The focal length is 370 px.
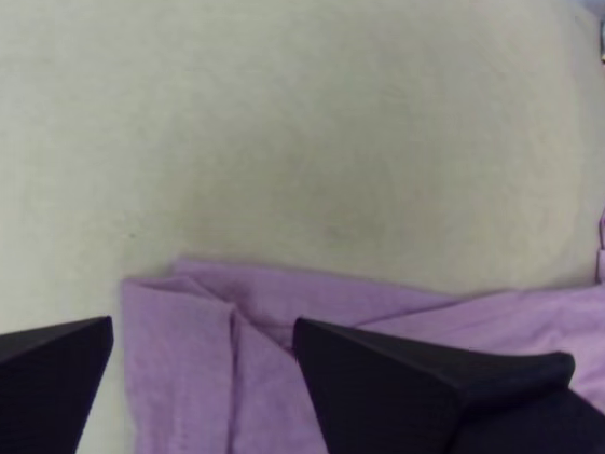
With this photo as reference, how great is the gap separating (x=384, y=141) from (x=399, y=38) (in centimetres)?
7.8

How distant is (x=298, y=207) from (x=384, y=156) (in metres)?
0.058

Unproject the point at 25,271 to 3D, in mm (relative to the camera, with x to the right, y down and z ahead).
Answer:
(-130, 22, 140)

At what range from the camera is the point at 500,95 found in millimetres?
236

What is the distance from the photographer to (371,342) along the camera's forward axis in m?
0.078

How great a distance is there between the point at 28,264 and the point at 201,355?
9.5cm

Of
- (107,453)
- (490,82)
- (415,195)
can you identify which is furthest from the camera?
(490,82)

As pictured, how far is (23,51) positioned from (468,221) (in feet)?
0.916

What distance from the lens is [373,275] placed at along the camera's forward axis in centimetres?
18.9

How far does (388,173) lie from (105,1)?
190 mm

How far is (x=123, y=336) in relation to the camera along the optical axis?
0.151 m

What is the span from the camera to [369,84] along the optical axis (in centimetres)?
20.3

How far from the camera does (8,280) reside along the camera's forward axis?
137mm

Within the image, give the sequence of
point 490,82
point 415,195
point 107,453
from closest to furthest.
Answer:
point 107,453 < point 415,195 < point 490,82

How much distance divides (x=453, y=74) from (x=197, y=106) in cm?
17.0

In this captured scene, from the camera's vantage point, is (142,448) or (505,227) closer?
(142,448)

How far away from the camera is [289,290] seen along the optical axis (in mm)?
175

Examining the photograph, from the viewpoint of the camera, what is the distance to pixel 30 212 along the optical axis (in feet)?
0.473

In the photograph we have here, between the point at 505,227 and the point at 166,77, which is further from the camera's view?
the point at 505,227

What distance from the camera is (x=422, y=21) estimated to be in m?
0.225

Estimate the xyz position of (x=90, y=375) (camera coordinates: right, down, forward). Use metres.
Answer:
(-0.051, 0.038, 0.077)

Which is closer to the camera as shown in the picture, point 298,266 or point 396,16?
point 298,266

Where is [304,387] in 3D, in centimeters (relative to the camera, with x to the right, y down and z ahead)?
(0.4, 7.7, 16.9)
